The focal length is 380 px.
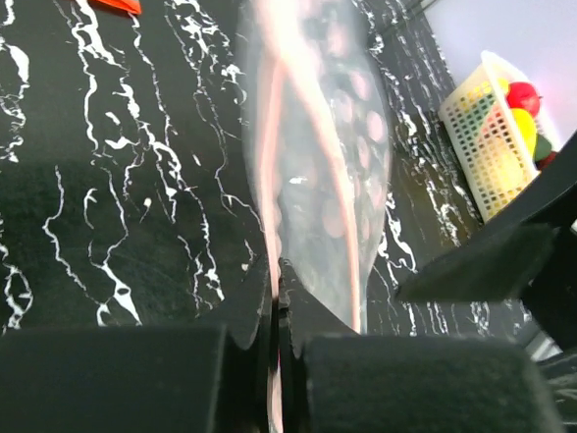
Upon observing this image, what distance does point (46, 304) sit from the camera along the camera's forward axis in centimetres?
21.3

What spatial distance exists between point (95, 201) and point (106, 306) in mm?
69

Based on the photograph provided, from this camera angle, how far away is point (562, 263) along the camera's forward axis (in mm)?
195

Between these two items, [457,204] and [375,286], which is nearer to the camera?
[375,286]

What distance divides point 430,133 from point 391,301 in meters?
0.330

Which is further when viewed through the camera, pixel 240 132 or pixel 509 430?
pixel 240 132

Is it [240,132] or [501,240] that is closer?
[501,240]

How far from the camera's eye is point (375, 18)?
2.090ft

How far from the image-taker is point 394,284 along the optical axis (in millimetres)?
428

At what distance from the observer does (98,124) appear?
0.882ft

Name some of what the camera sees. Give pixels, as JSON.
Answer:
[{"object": "strip", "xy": [273, 126]}, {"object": "bag", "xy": [335, 176]}]

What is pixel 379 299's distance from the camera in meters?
0.401

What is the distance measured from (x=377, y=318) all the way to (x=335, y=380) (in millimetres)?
378

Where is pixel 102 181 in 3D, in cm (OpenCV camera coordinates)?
(-12.7, -2.4, 25.8)

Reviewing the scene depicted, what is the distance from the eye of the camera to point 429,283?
0.192m

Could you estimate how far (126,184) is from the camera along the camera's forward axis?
0.267m

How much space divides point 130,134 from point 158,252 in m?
0.092

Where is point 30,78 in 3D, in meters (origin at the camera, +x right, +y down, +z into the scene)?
(-0.171, -0.092, 0.249)
